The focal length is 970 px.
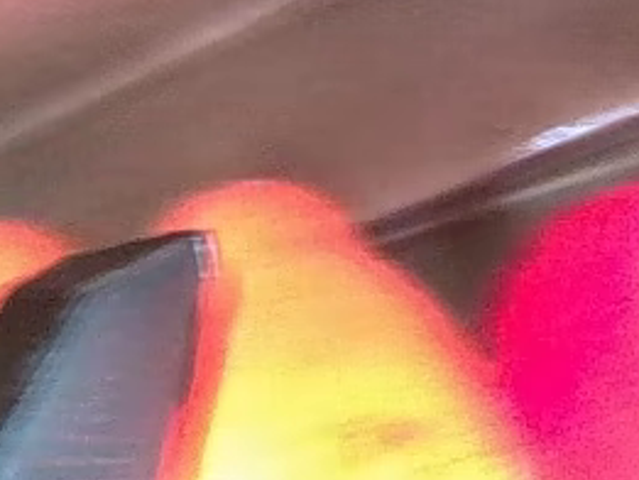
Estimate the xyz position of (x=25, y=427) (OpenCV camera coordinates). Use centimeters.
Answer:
(-2.0, 1.3, 7.0)

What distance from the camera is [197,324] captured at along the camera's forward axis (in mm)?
102

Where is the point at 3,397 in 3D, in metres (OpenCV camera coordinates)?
(-0.021, 0.011, 0.072)

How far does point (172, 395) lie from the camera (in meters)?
0.092

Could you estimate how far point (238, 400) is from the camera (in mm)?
104

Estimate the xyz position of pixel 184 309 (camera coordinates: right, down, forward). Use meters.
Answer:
(-0.012, 0.007, 0.096)

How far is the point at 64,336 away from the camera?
76 mm

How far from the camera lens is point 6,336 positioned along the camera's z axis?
3.01 inches

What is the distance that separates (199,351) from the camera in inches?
4.12

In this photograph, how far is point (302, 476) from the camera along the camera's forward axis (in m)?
0.099

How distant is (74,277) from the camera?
0.082m

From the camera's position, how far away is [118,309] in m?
0.084
